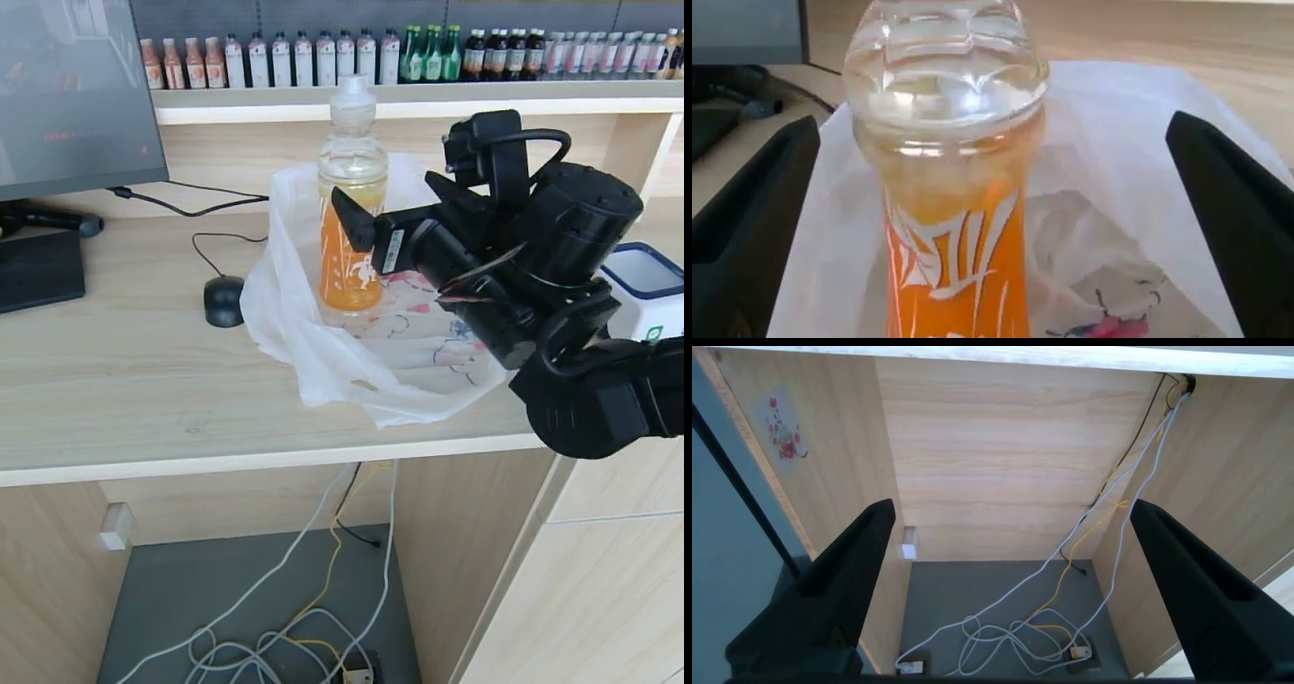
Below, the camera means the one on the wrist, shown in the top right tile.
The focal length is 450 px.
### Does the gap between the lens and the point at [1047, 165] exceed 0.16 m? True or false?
True

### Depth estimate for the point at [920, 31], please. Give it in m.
0.116

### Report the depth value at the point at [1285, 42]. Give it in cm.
35.8

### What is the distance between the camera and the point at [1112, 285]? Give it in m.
0.272

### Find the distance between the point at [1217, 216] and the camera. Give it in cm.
10.2

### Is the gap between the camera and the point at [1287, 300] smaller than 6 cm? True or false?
False

